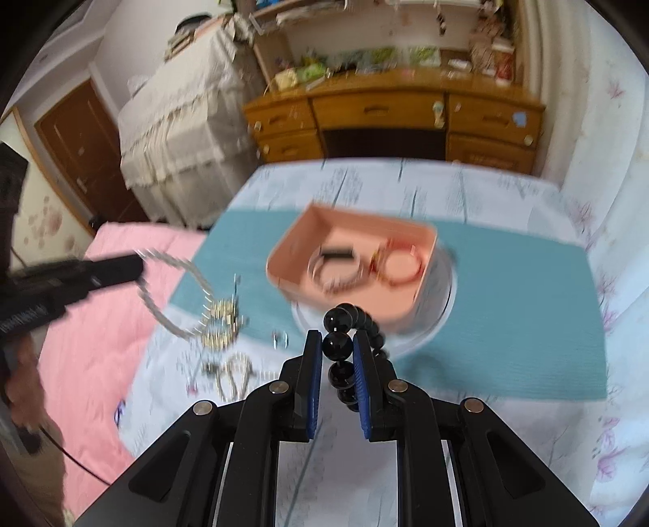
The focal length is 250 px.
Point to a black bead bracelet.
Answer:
(338, 345)

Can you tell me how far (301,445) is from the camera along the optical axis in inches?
8.27

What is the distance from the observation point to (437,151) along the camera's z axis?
78.7 centimetres

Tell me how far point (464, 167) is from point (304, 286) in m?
0.368

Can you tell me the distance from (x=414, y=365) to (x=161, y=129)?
65.87 inches

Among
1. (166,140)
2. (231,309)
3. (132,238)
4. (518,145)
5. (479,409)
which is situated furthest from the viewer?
(166,140)

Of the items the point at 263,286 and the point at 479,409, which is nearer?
the point at 479,409

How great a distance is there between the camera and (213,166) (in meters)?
1.102

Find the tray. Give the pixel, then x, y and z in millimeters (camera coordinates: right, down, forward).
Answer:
[292,251], at (-56, -35, 323)

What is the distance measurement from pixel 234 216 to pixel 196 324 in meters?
0.234

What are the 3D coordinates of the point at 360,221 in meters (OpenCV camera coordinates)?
(0.034, -0.076, 0.325)

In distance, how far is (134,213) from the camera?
6.982 feet

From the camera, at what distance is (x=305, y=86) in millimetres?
804

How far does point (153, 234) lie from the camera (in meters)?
0.784

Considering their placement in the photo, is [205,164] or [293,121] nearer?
[293,121]

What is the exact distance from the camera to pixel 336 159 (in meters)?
0.989

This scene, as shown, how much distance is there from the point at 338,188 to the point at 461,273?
26.2cm

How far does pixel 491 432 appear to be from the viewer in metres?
0.053

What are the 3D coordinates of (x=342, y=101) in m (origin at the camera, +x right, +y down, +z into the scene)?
(0.028, -0.646, 0.741)

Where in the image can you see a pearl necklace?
(235, 375)

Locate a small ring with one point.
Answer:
(280, 339)
